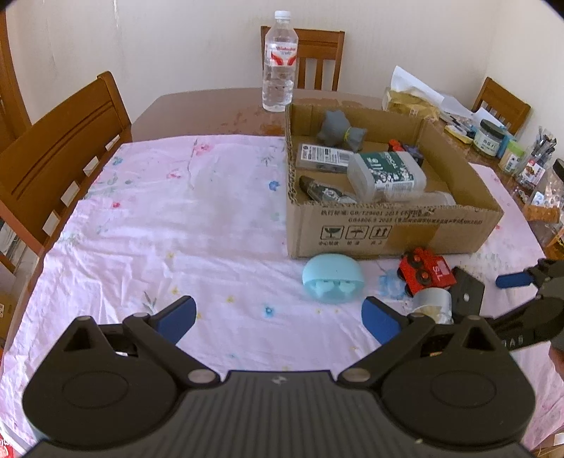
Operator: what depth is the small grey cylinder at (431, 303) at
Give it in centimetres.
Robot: Approx. 19.6 cm.
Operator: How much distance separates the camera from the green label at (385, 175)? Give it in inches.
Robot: Approx. 10.8 in.
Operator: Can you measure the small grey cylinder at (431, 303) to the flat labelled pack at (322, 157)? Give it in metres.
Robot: Approx. 0.238 m.
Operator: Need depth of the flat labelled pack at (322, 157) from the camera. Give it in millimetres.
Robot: Approx. 348 mm.
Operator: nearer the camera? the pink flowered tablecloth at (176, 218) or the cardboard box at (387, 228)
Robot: The cardboard box.
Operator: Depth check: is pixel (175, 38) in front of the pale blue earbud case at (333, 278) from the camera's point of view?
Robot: No.
